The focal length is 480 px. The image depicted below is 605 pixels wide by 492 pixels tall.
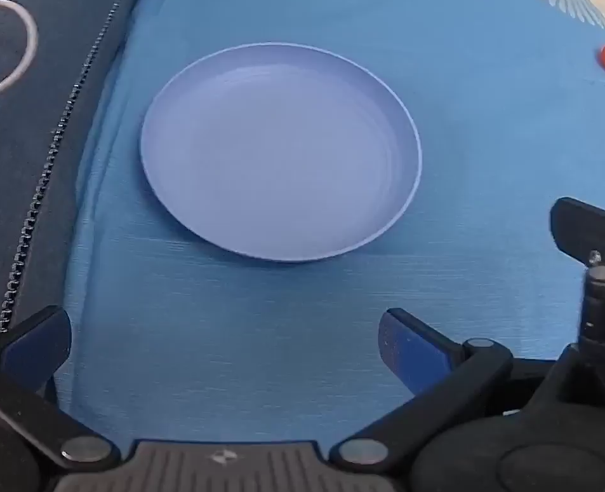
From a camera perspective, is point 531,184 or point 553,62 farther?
point 553,62

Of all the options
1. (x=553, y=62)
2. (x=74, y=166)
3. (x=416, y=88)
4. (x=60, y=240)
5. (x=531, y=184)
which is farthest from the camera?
(x=553, y=62)

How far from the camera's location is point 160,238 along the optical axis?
0.291 metres

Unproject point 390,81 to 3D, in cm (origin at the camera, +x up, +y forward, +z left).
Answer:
(14.3, 39.7, -8.2)

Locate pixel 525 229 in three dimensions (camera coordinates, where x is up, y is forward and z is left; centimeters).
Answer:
(0.9, 33.6, -17.3)

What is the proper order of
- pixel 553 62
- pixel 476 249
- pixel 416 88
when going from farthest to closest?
pixel 553 62
pixel 416 88
pixel 476 249

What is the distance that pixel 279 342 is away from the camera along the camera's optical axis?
0.274m

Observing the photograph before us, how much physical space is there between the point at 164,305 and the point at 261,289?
60mm

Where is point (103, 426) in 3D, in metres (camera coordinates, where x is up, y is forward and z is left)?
(-0.102, 0.229, 0.105)

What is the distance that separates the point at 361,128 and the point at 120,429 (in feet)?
0.877

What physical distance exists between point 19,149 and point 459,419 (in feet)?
0.813

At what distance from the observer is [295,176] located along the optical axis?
0.325 m

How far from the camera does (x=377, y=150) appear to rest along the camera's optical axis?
347 millimetres

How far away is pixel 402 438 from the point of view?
0.227 ft

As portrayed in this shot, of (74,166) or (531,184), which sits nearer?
(74,166)

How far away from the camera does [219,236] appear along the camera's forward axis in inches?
11.50

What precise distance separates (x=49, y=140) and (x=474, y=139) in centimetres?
32.6

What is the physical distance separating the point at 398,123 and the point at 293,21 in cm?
16.2

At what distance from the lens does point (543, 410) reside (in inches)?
2.84

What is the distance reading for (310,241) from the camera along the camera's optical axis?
0.303 meters

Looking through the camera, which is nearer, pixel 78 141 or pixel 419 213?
pixel 78 141

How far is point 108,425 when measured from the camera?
23.0 cm

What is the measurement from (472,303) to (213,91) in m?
0.250
